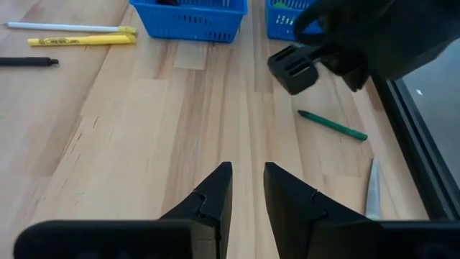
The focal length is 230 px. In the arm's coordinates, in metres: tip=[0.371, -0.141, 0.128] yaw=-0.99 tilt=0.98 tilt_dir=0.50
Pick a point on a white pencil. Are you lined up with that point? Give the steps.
White pencil: pixel (19, 25)
Where the gripper would land if lowered straight down: (223, 231)
Offset right in the image ≈ -0.291 m
Offset up in the image ≈ 0.259 m
Image right, in the arm's axes = (cos(yaw), sin(yaw)) = (cos(-0.99), sin(-0.99)) = (0.549, -0.836)
Image up, in the arm's axes = (-sin(yaw), cos(yaw)) = (0.836, 0.549)
Move = offset right * image right + offset up * image up = -0.291 * (0.549, -0.836) + 0.259 * (0.836, 0.549) = (0.057, 0.385) m
Goal = tip + move = (0.371, -0.141) + (0.057, 0.385) = (0.428, 0.244) m
Length of the move = sqrt(0.057^2 + 0.385^2) = 0.389 m
Lined up (within 0.02 m)? 0.389 >= 0.02, so no
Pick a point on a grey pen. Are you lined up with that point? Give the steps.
Grey pen: pixel (372, 201)
Where the gripper would land if lowered straight down: (223, 231)
Offset right in the image ≈ 0.156 m
Offset up in the image ≈ 0.032 m
Image right, in the arm's axes = (cos(yaw), sin(yaw)) = (cos(-0.99), sin(-0.99)) = (0.549, -0.836)
Image up, in the arm's axes = (-sin(yaw), cos(yaw)) = (0.836, 0.549)
Move = offset right * image right + offset up * image up = 0.156 * (0.549, -0.836) + 0.032 * (0.836, 0.549) = (0.112, -0.113) m
Goal = tip + move = (0.371, -0.141) + (0.112, -0.113) = (0.483, -0.254) m
Length of the move = sqrt(0.112^2 + (-0.113)^2) = 0.159 m
Lined up (within 0.02 m)? 0.159 >= 0.02, so no
